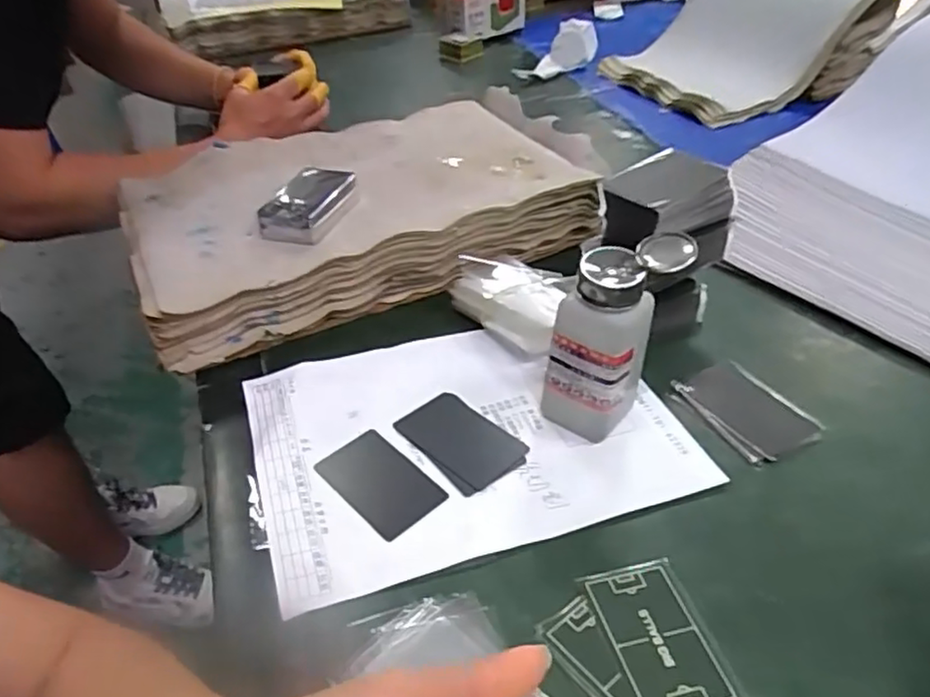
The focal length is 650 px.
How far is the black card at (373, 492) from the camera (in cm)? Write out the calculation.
Edge pixels: (344, 444), (420, 519)
Real size ≈ 7.3 cm
Size in pixels = √((420 - 344)² + (519 - 444)²) = 107 px
Distance from the camera = focal length · real size / size in pixels = 650 · 7.3 / 107 = 44.3 cm
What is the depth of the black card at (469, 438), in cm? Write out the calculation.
Edge pixels: (426, 402), (503, 476)
Real size ≈ 7.7 cm
Size in pixels = √((503 - 426)² + (476 - 402)²) = 107 px
Distance from the camera = focal length · real size / size in pixels = 650 · 7.7 / 107 = 46.8 cm
